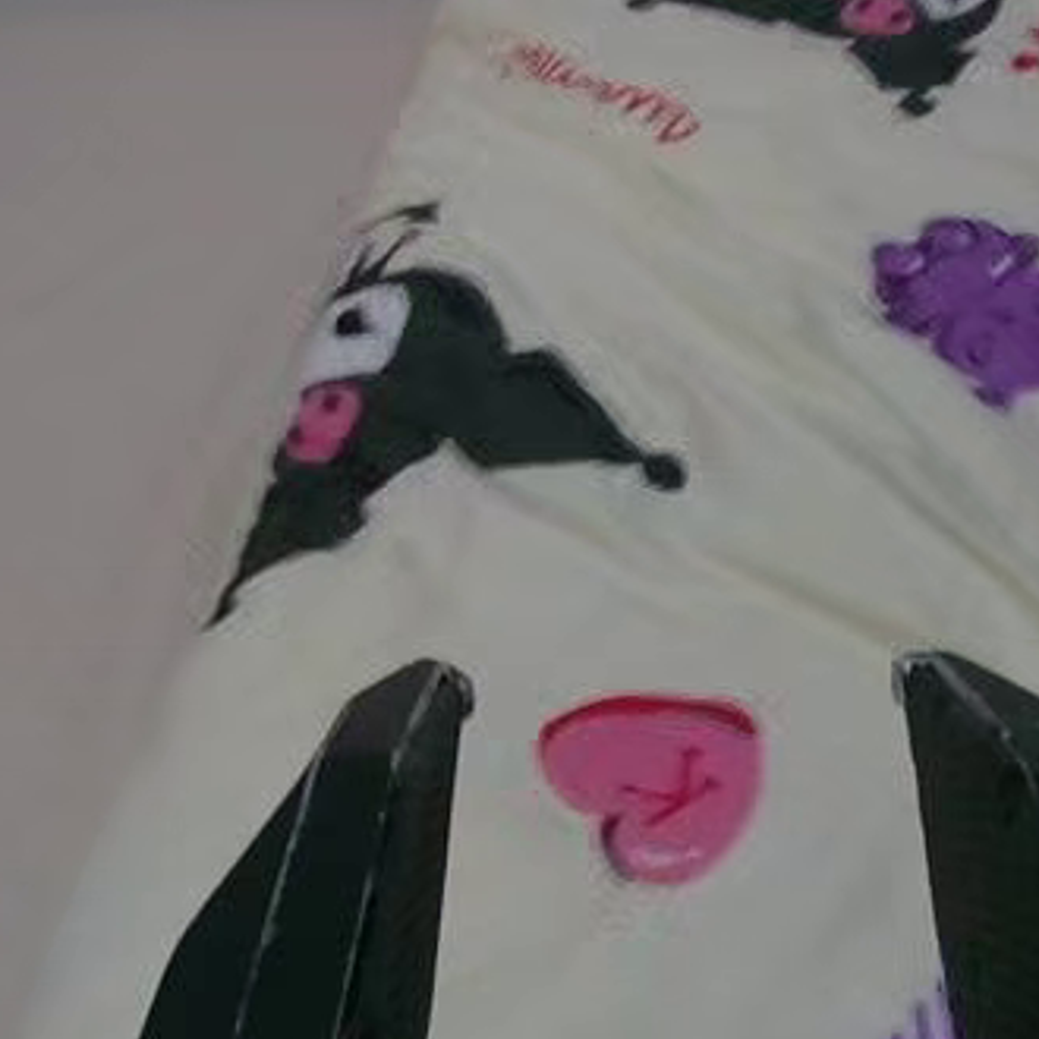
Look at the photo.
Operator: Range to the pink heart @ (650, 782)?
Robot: about 38.7 cm
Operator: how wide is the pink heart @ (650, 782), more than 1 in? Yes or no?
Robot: yes
